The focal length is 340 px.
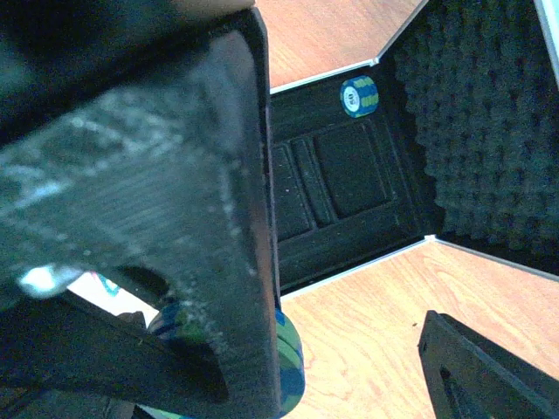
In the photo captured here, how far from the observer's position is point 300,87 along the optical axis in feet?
1.158

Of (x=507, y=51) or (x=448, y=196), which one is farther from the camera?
(x=448, y=196)

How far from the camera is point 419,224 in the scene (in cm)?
37.3

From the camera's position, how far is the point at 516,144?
0.704 ft

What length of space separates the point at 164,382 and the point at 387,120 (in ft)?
1.151

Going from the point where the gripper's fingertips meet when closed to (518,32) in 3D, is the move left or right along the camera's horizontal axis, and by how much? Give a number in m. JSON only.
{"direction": "right", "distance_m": 0.127}

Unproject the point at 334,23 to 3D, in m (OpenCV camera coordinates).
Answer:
(0.061, -0.210, 0.384)

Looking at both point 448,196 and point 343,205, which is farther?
point 343,205

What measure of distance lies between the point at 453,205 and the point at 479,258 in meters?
0.141

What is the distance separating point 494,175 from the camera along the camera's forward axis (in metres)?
0.249

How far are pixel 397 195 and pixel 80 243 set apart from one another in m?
0.376

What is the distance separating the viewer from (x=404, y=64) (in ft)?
1.045

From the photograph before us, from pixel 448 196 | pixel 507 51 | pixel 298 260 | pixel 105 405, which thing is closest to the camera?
pixel 105 405

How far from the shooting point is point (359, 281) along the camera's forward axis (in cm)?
39.5

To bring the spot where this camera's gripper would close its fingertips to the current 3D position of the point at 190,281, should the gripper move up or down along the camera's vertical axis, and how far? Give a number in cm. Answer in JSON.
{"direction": "up", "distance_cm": 2.6}

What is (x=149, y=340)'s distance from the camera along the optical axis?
68mm

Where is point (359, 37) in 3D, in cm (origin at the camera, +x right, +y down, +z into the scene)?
(9.1, -19.6, 38.9)

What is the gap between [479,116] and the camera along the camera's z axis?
0.242 meters

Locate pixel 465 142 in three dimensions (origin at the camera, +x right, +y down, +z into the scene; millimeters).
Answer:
(148, -53, 270)

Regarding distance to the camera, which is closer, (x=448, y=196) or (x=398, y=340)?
(x=448, y=196)

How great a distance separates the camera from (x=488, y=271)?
0.423 m

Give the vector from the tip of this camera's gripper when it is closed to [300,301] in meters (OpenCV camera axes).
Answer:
(0.021, 0.070, 0.288)

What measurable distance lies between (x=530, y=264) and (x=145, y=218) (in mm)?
270

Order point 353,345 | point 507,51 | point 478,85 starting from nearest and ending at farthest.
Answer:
point 507,51, point 478,85, point 353,345

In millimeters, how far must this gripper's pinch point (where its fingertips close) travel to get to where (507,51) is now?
205

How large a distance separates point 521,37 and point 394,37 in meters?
0.134

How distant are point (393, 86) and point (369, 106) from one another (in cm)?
3.1
